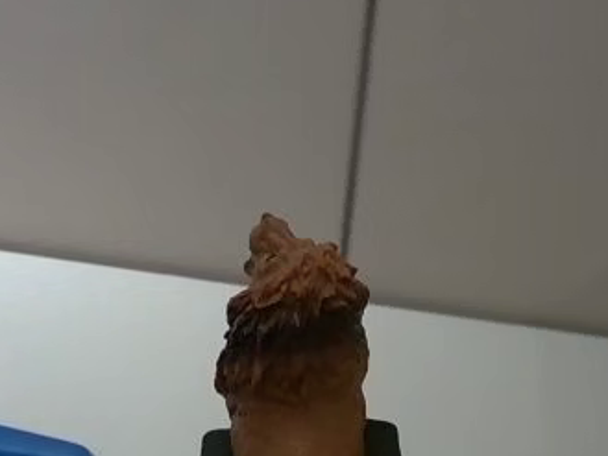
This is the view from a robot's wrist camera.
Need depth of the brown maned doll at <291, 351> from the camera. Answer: 15.4 cm
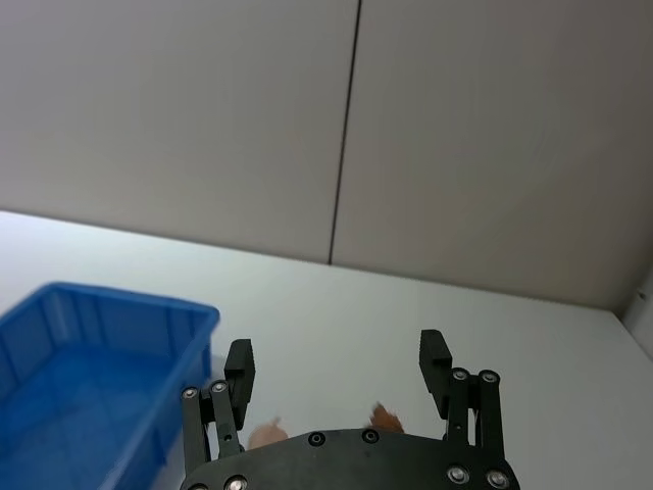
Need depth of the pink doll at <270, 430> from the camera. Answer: 30.1 cm
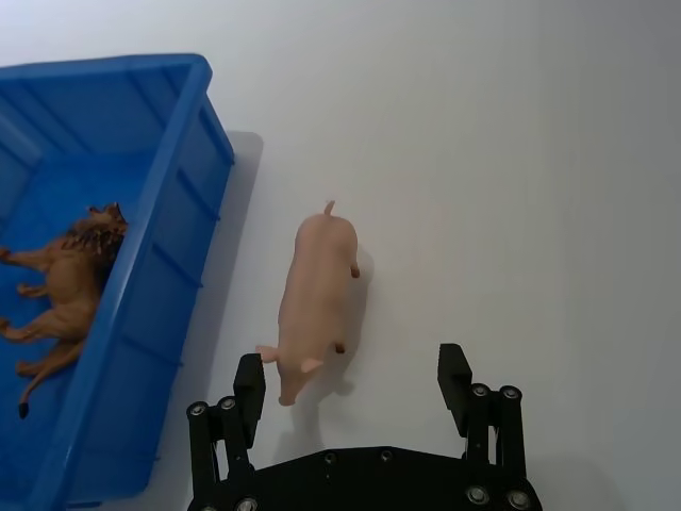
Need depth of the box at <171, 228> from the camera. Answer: 21.8 cm
